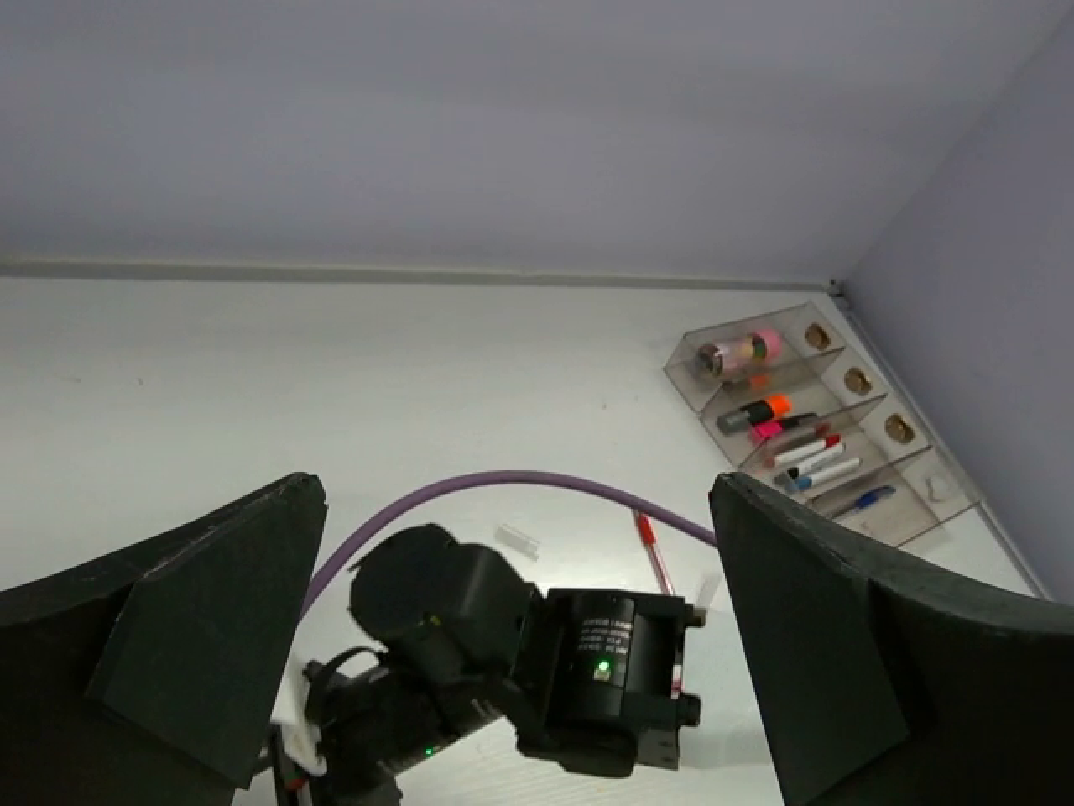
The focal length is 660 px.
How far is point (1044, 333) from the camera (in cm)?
77.6
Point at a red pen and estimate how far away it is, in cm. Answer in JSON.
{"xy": [643, 524], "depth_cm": 65.0}
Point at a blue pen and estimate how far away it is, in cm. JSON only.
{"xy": [875, 496], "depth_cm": 76.2}
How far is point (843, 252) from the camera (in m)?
0.99
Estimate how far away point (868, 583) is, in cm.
8.3
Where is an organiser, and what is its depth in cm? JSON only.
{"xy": [777, 385], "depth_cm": 82.9}
